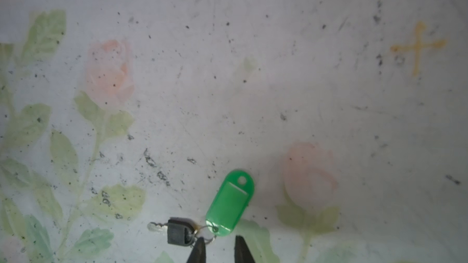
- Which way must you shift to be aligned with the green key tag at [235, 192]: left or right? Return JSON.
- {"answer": "right"}
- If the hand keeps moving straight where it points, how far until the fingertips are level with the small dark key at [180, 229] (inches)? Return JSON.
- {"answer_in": 1.1}
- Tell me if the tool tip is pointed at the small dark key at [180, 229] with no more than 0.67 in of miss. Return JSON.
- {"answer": false}
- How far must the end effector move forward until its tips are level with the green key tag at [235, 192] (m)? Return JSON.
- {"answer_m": 0.034}
